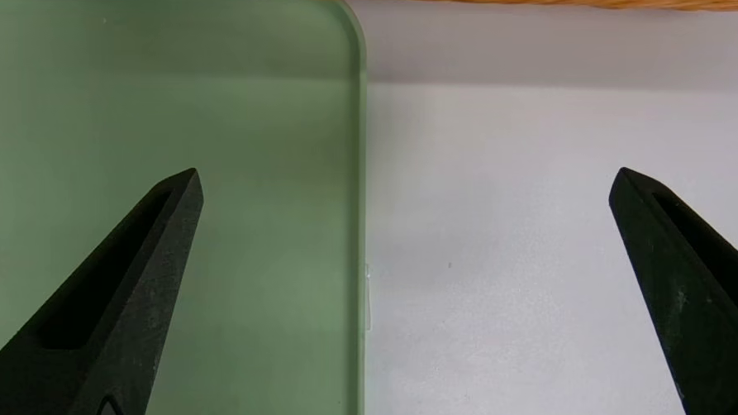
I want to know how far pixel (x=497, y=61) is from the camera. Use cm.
roughly 26.4 cm

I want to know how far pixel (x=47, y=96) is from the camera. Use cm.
roughly 24.0 cm

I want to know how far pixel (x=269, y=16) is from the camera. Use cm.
roughly 25.0 cm

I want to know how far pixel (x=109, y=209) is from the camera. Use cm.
roughly 24.1 cm

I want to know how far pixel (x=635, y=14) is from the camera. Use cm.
roughly 27.2 cm

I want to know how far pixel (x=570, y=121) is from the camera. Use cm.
roughly 26.7 cm

